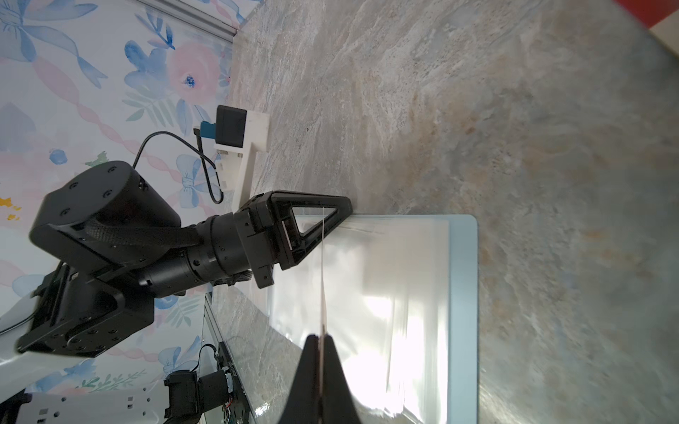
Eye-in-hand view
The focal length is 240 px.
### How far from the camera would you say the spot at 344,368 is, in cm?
25.6 centimetres

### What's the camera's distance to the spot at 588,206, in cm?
12.2 centimetres

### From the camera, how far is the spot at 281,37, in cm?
39.8 centimetres

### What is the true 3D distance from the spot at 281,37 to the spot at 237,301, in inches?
19.5 inches

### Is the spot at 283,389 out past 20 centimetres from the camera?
Yes

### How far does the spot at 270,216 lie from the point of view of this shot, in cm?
20.1 centimetres

